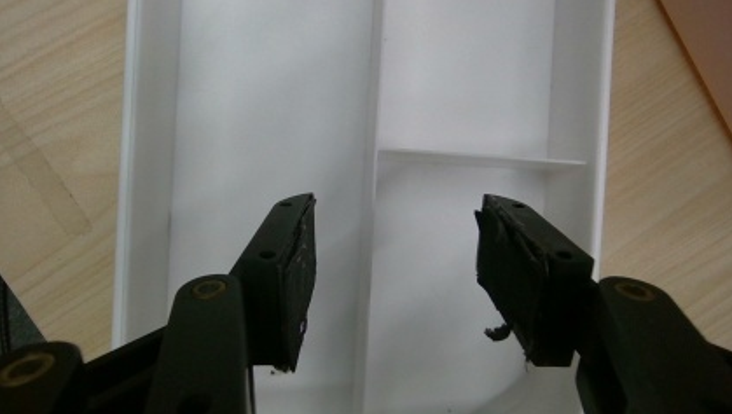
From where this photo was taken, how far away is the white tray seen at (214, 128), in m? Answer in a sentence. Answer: The camera is separated from the white tray seen at (214, 128) by 0.143 metres.
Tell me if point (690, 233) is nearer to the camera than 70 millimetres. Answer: No.
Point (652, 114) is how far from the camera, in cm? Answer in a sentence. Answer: The range from the camera to point (652, 114) is 16.0 centimetres.
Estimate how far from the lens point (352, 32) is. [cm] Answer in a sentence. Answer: Point (352, 32) sits 14.8 centimetres from the camera.
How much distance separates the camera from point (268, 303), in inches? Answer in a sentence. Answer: Point (268, 303) is at a depth of 2.9 inches.
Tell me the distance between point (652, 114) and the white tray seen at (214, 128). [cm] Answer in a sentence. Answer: Point (652, 114) and the white tray seen at (214, 128) sit about 18.0 centimetres from each other.
